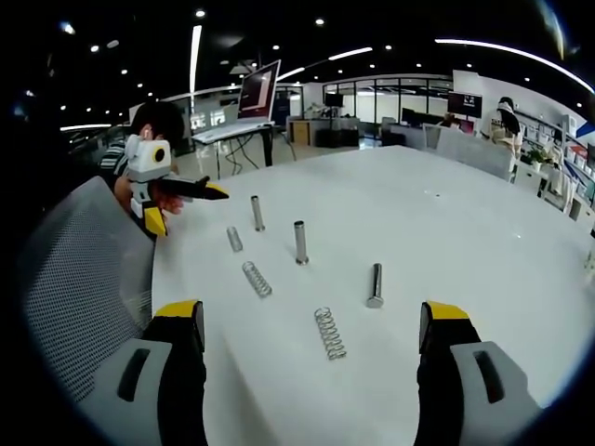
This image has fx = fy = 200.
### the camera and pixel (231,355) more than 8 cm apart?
yes

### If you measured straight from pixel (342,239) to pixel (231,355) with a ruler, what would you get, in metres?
It comes to 0.216 m.

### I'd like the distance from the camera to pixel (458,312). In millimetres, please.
It's about 70 mm away.

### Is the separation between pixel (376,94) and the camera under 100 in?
no

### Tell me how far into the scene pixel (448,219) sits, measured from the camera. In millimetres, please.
It's 315 mm away.

